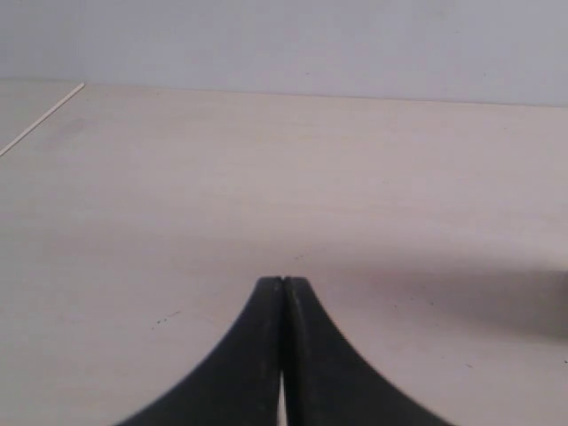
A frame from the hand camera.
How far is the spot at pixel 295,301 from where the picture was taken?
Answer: 10.0 centimetres
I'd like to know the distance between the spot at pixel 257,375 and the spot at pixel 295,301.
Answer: 3.0 centimetres
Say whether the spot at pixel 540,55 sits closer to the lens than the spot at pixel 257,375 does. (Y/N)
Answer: N
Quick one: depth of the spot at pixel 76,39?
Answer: 66.7 centimetres
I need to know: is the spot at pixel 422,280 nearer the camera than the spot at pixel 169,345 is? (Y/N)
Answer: N
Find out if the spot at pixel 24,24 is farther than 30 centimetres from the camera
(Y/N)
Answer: Y
